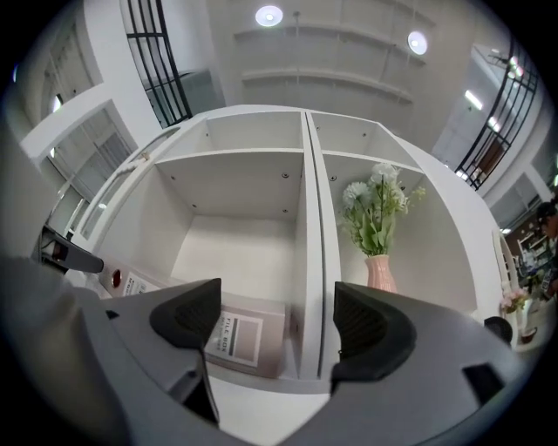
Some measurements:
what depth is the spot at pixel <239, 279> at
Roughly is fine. Maybe 34 centimetres.
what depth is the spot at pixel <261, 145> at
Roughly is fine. Its depth is about 53 centimetres.
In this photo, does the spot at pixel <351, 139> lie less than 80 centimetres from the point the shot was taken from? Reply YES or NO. YES.
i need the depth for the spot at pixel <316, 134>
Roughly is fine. Roughly 27 centimetres.
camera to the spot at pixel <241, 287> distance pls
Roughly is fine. 33 centimetres, roughly.
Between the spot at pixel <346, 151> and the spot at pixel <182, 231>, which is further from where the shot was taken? The spot at pixel <346, 151> is more distant.
